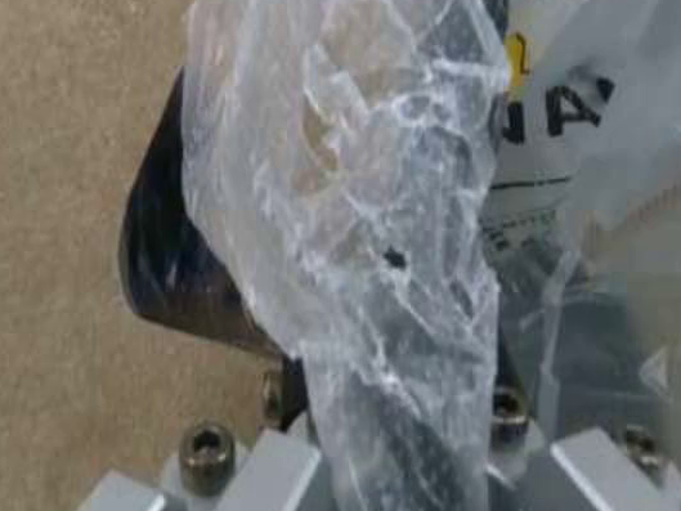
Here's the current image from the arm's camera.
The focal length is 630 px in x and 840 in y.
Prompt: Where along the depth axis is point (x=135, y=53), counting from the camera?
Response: 45.4 cm

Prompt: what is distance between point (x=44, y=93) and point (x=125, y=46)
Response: 6.2 cm

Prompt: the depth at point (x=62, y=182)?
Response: 41.8 cm

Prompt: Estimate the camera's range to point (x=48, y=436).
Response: 37.5 cm

